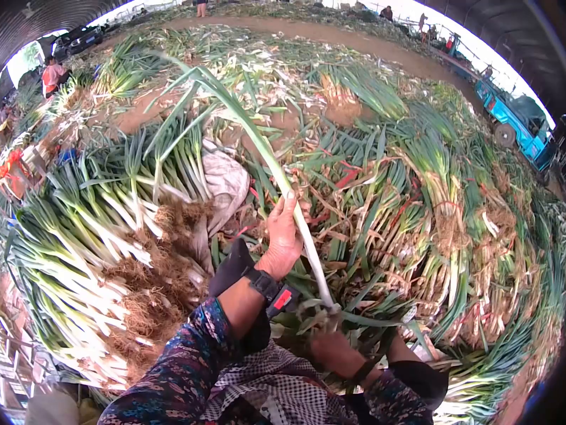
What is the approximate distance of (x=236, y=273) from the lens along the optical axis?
0.41m

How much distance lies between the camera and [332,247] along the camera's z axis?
817mm

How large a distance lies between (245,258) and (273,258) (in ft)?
0.31

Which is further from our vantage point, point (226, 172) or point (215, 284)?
point (226, 172)

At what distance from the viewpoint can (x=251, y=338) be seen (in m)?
0.38

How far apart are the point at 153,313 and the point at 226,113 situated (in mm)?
1268

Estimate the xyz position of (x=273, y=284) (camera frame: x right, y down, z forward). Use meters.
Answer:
(-0.015, 0.129, 0.373)

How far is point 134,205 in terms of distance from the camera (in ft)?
2.17

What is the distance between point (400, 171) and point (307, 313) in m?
0.81

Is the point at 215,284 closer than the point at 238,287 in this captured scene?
No

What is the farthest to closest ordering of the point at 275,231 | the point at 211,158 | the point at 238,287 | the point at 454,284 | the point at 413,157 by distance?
the point at 211,158 → the point at 413,157 → the point at 454,284 → the point at 275,231 → the point at 238,287

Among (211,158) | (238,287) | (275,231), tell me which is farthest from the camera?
(211,158)

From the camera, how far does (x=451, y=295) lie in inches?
27.52

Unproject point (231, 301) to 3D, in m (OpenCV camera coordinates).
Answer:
(-0.087, 0.156, 0.349)

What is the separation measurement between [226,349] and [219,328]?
4.1 centimetres

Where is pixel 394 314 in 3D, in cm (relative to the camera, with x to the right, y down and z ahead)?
(45.8, 40.8, 72.2)

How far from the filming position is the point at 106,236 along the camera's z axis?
546 millimetres

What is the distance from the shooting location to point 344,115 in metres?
1.39

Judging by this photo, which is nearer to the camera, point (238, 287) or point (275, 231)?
point (238, 287)

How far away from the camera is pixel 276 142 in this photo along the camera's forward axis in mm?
1254

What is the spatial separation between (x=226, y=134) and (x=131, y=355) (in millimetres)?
1216

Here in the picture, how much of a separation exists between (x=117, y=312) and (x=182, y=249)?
0.42 m

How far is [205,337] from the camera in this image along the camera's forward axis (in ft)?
0.99
